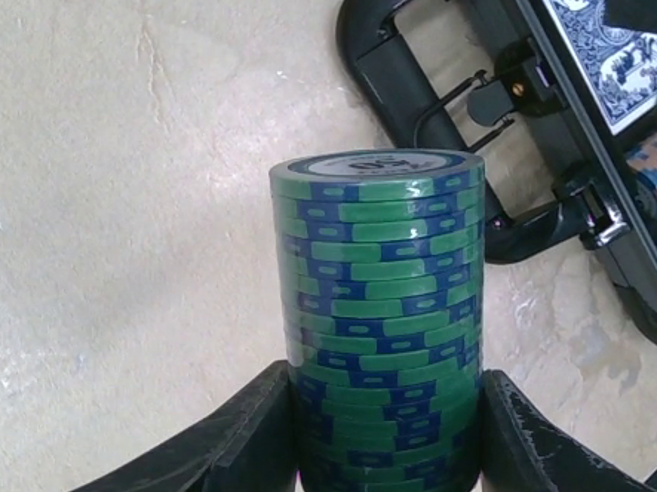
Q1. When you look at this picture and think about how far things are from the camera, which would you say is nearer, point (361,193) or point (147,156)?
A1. point (361,193)

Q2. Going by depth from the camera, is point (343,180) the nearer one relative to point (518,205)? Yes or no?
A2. yes

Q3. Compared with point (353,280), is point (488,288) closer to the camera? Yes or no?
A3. no

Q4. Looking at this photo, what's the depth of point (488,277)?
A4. 302 millimeters

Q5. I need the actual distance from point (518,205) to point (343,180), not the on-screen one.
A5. 214 millimeters

